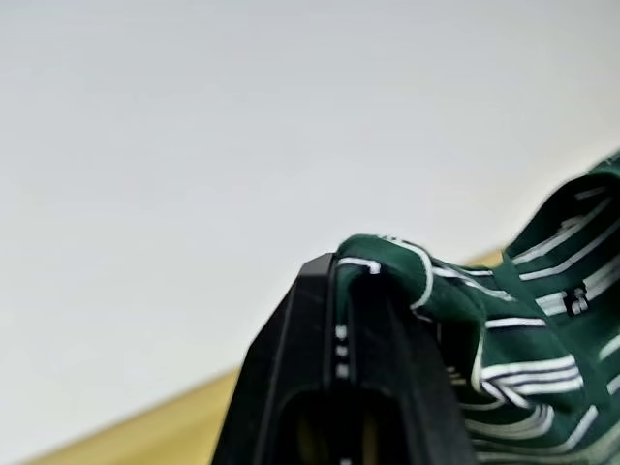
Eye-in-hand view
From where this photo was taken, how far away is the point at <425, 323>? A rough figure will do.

Roughly 7 cm.

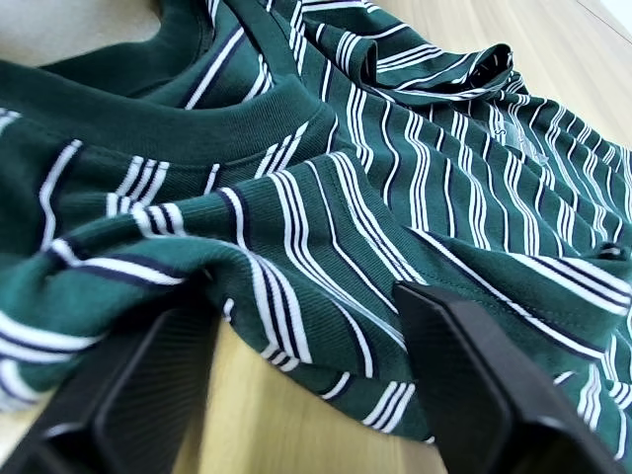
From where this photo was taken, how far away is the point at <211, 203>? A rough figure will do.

Roughly 9 cm.

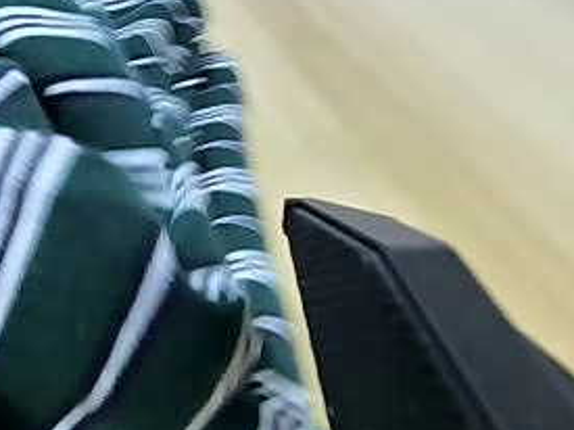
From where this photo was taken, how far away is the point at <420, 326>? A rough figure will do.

Roughly 7 cm.

